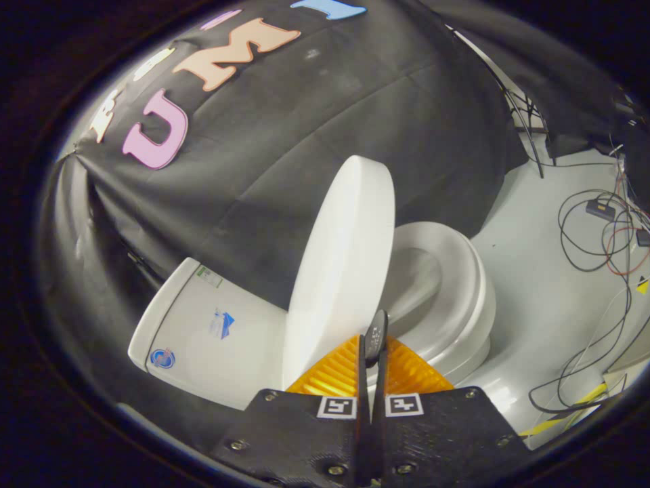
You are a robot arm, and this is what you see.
What's the spatial distance between the seat near (457, 284) and the tank near (202, 331) (cm)? Answer in a sentence.
=> It's about 45.9 centimeters.
Check whether the distance from the camera to the tank near (202, 331) is below 30 centimeters.
=> no
distance camera pixel (214, 324)
Measure in cm. Tell me briefly.
=> 39.6 centimeters.
need distance pixel (414, 188) to the floor near (542, 297)
Measure in cm. Tell me briefly.
=> About 55.4 centimeters, straight-line.
